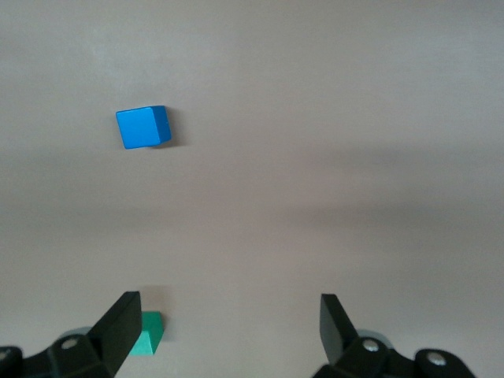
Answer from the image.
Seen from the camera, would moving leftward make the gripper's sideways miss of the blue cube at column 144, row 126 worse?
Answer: no
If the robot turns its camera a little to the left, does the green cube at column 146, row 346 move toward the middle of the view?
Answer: yes
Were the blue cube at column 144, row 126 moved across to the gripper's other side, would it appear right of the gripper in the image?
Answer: yes
